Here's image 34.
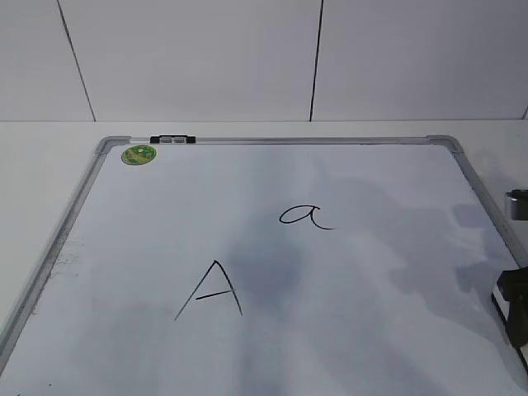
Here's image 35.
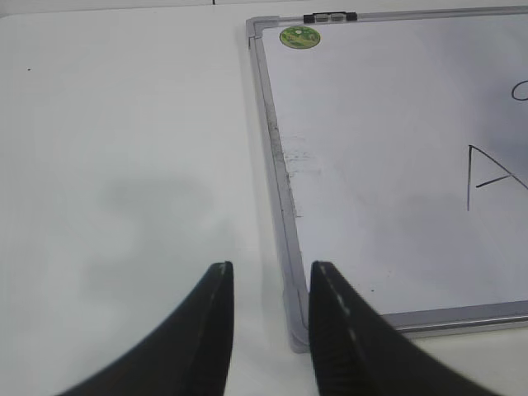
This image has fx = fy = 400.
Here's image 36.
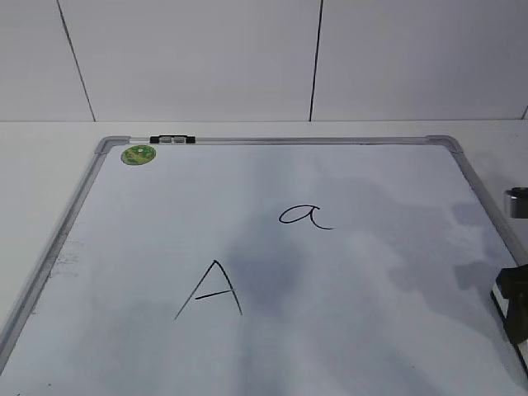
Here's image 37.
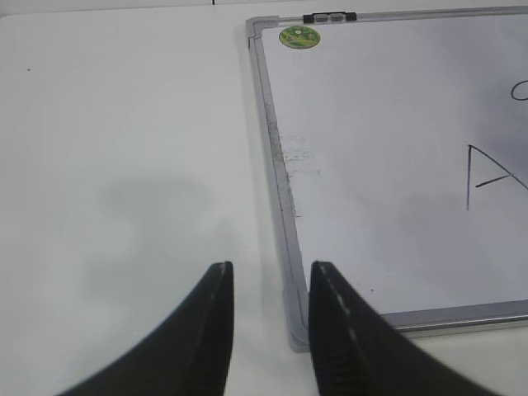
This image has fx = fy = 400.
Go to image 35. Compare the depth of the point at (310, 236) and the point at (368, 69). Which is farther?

The point at (368, 69).

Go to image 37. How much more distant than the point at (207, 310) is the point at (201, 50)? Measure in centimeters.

44.9 centimeters.

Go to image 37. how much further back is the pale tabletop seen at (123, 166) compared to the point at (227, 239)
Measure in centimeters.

5.4 centimeters.

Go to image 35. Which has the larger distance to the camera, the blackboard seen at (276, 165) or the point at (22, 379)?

The blackboard seen at (276, 165).

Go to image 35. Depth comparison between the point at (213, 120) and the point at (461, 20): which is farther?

The point at (461, 20).

